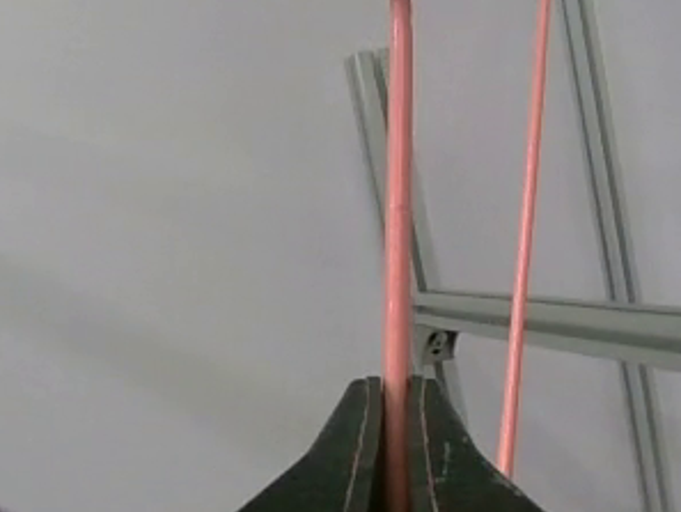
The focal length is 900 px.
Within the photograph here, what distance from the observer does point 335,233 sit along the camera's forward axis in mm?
913

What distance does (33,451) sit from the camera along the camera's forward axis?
0.83m

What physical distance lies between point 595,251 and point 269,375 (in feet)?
1.44

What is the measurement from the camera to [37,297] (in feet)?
2.74

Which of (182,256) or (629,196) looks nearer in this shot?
(182,256)

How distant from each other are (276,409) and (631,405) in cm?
44.1

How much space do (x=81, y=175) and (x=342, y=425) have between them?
2.530 feet

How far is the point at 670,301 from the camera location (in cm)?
98.3

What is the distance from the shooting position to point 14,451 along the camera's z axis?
82.8 cm

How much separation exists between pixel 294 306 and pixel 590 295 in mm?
383

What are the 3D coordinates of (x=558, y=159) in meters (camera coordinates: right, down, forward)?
(0.261, -0.115, 1.062)

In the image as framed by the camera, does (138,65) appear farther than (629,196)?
No

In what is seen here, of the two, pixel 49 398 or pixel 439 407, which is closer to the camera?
pixel 439 407

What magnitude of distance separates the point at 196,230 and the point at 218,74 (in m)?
0.15

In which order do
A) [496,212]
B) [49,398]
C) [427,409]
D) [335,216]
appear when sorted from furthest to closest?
1. [496,212]
2. [335,216]
3. [49,398]
4. [427,409]

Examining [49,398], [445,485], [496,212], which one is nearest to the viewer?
[445,485]

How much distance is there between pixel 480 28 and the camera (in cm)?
102.7

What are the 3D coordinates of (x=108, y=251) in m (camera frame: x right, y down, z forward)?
(-0.215, -0.003, 0.853)

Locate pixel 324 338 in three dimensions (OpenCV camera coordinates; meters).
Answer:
(-0.015, 0.084, 0.909)

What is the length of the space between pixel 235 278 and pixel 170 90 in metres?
0.19

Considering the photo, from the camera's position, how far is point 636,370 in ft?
3.41

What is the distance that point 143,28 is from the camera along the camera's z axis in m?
0.86

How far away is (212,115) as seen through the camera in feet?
2.89
